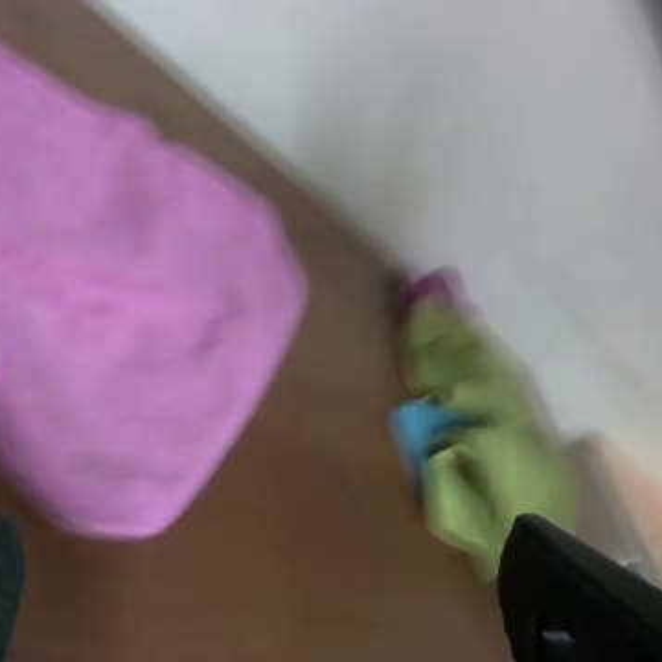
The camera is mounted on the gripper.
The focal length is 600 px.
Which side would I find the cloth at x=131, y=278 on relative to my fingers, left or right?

left

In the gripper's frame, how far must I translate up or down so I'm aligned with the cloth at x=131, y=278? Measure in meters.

0.055 down

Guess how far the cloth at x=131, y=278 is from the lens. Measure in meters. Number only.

0.354

